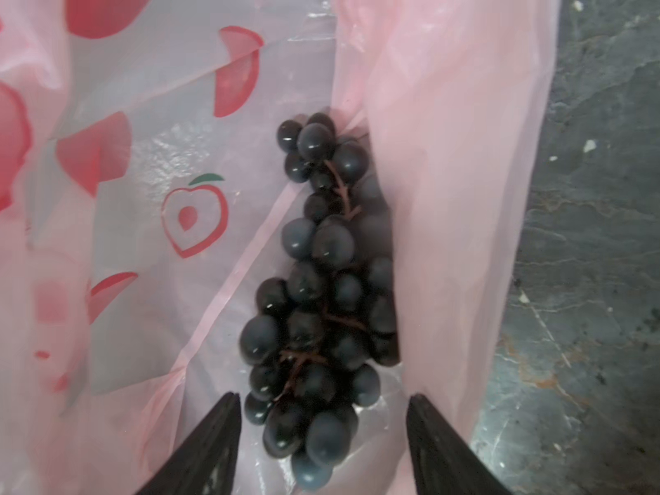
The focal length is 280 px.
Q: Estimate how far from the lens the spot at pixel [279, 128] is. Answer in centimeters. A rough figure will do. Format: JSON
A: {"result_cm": 17}
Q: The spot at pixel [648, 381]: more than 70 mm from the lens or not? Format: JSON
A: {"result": true}
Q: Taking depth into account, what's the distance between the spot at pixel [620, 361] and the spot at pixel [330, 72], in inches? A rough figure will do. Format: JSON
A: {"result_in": 8}
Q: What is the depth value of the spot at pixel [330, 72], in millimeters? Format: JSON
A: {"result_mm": 174}
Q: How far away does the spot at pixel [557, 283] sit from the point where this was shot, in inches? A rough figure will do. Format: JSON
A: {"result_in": 6}
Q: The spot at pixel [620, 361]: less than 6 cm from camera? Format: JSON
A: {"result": false}
